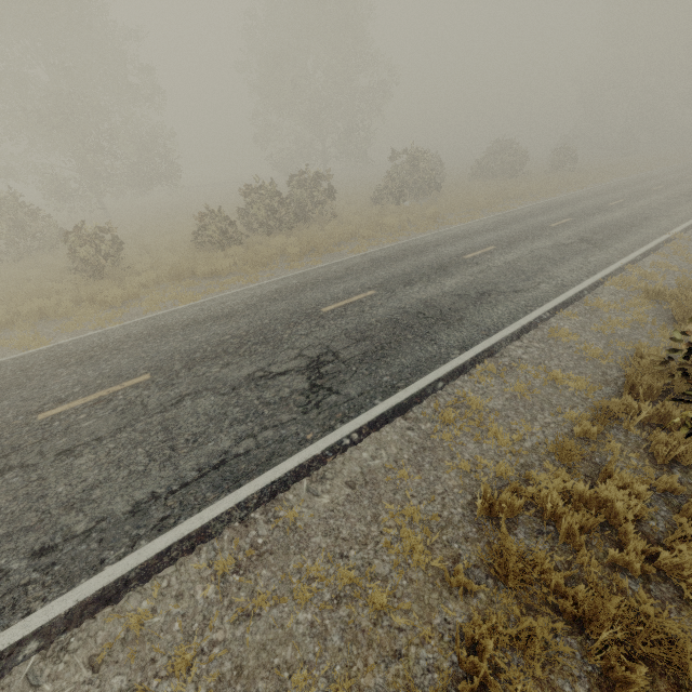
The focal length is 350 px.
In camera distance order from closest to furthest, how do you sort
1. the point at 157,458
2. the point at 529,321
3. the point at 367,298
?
the point at 157,458, the point at 529,321, the point at 367,298

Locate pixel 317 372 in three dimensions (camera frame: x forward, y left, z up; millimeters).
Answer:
(6465, 535, -495)

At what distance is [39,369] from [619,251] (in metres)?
16.4

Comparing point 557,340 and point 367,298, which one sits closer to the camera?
point 557,340

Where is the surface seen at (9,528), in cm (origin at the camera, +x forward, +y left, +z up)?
(411, 400, -216)

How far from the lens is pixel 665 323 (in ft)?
24.7

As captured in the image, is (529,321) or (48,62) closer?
(529,321)

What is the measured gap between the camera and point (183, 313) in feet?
31.4

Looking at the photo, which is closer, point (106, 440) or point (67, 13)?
point (106, 440)

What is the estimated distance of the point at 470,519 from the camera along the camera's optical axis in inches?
159

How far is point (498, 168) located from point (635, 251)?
24.0 metres

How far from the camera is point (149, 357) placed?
24.2 feet

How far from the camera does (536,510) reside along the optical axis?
4.06 m

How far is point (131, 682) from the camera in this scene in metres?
2.98

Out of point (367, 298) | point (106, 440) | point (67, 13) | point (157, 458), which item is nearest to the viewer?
point (157, 458)

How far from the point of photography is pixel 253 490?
14.5ft

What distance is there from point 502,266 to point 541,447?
7.31 metres

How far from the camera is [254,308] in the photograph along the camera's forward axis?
9.28m

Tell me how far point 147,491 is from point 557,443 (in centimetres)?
534

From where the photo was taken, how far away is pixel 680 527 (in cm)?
349
